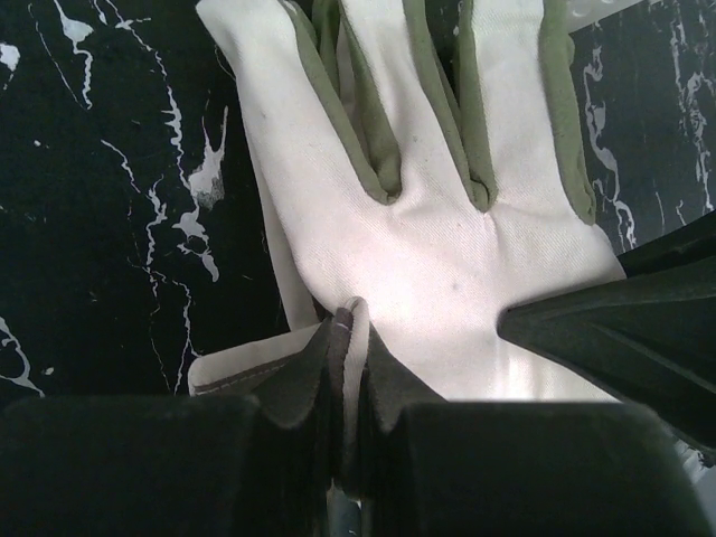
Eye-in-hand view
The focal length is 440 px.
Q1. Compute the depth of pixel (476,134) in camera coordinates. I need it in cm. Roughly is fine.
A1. 15

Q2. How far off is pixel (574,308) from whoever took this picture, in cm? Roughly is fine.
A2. 15

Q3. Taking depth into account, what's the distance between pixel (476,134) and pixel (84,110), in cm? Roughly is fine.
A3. 13

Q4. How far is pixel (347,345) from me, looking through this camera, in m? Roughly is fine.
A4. 0.12

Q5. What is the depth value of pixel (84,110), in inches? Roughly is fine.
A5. 6

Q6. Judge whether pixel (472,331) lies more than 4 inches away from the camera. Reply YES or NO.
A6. YES

